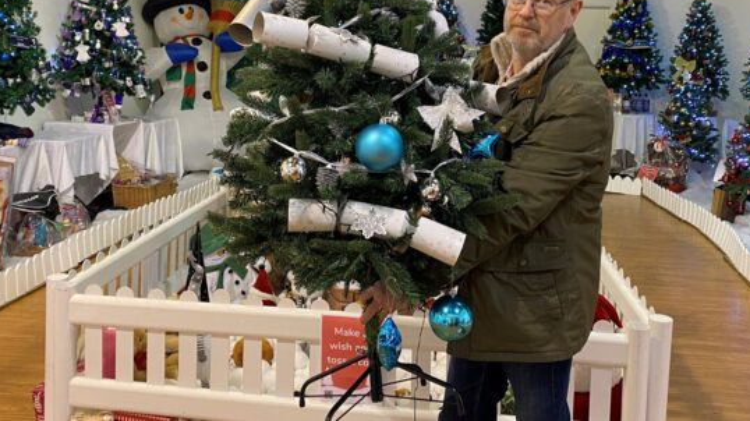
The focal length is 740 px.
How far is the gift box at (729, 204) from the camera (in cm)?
637.5
